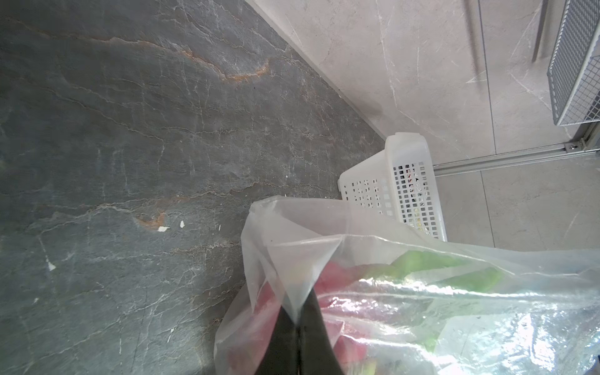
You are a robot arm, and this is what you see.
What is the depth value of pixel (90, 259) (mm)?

137 millimeters

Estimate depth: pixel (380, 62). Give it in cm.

38.9 centimeters

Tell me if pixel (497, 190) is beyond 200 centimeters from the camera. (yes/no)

no

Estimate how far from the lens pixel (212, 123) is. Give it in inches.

8.4 inches

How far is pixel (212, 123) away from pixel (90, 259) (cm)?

13.6 centimeters

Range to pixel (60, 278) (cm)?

12.7 centimeters

